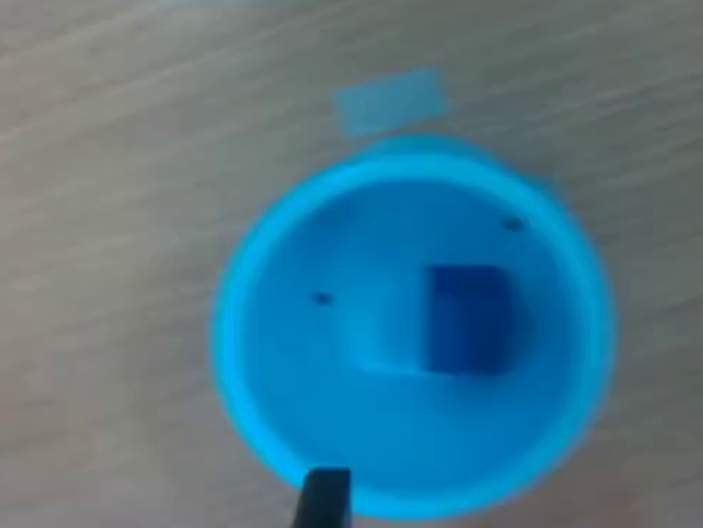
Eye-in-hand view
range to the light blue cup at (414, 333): 29 centimetres.
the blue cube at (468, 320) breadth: 3 centimetres.
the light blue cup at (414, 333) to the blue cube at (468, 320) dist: 3 centimetres.
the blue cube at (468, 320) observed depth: 27 centimetres.
